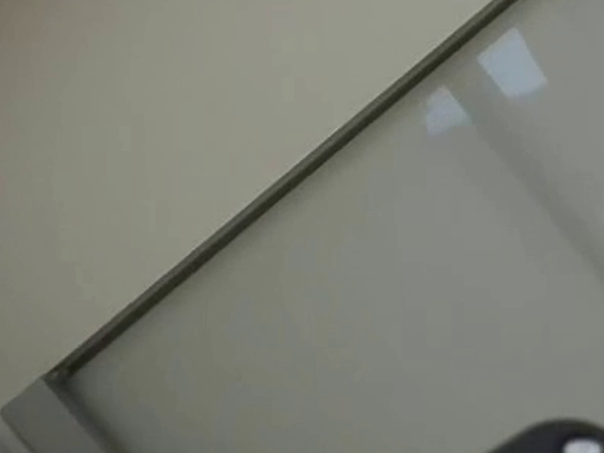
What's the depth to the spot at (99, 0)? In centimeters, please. The spot at (99, 0) sits about 156.7 centimeters away.
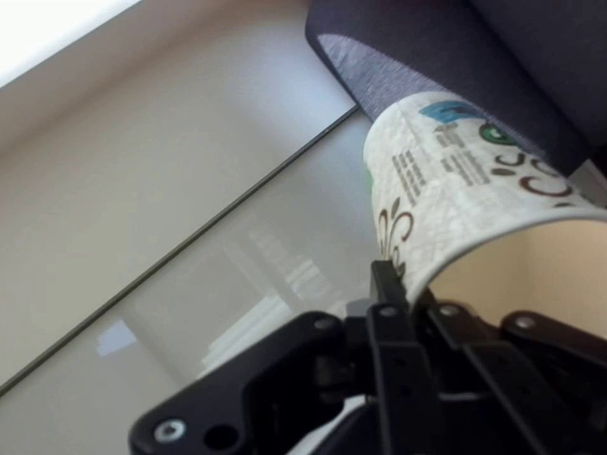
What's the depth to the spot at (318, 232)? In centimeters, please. The spot at (318, 232) sits about 143.5 centimeters away.
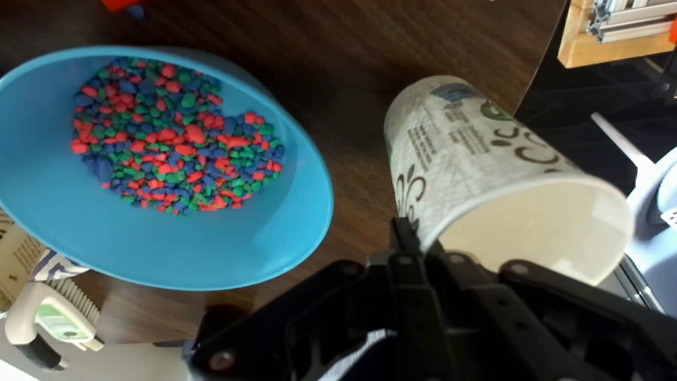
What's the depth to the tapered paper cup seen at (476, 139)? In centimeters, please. The tapered paper cup seen at (476, 139) sits about 15.2 centimeters away.
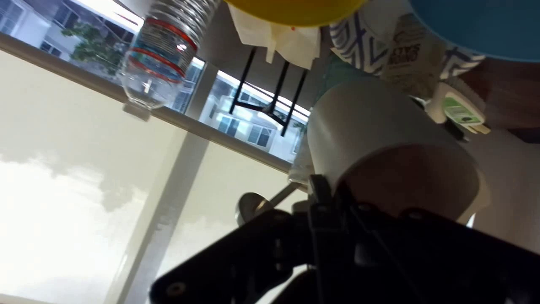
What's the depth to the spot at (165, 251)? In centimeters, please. The spot at (165, 251) sits about 96.7 centimeters away.
